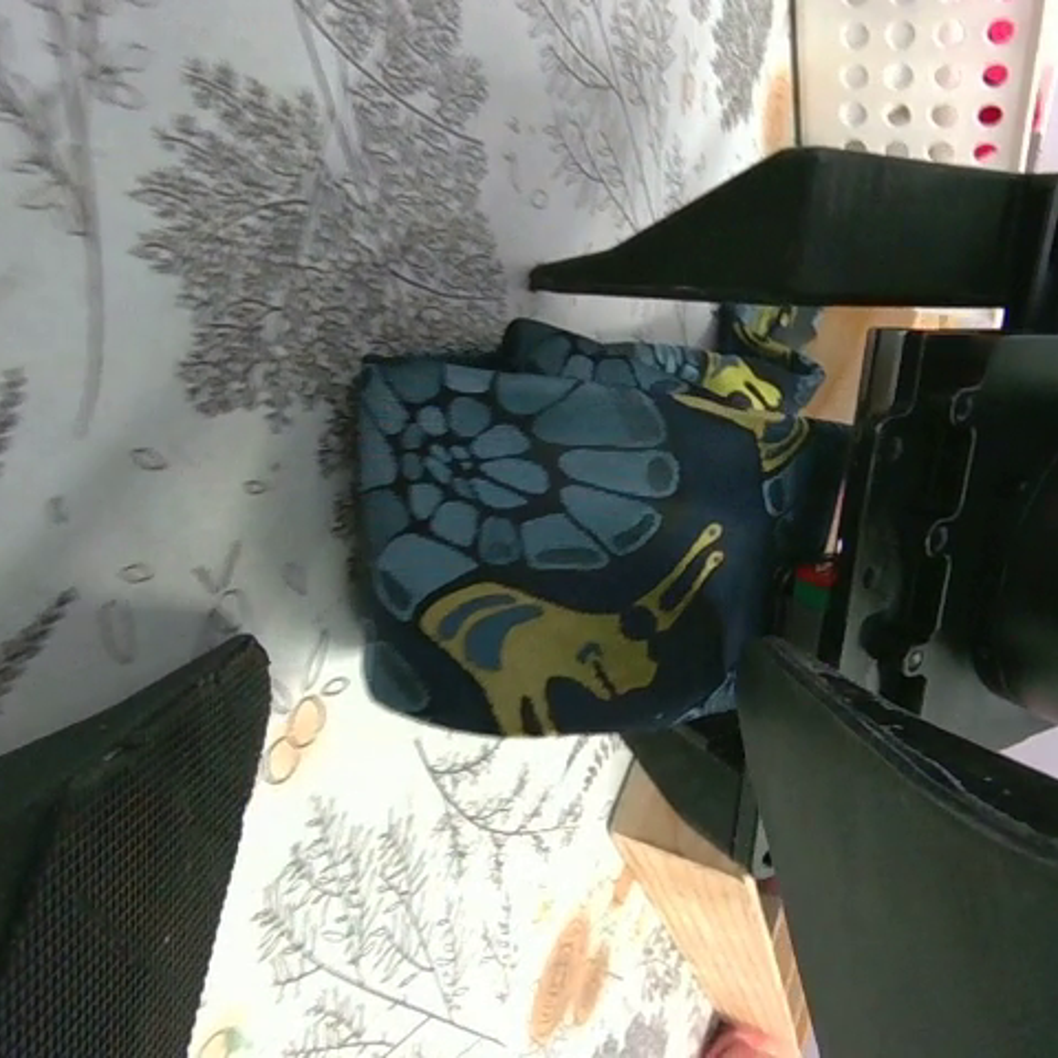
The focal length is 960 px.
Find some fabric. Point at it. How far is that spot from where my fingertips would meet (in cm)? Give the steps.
Where the fingertips would meet: pixel (502, 657), depth ≈ 14.9 cm
Fabric: pixel (585, 468), depth ≈ 14.7 cm
Forward = object depth - fingertip depth = 14.7 - 14.9 = -0.2 cm
Right of the fingertips ≈ 1.3 cm
Down from the fingertips ≈ -2.9 cm
Total distance = √(forward² + right² + down²) = √((-0.2)² + 1.3² + (-2.9)²) = 3.2 cm
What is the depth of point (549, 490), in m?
0.147
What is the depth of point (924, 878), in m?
0.084
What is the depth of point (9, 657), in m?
0.114
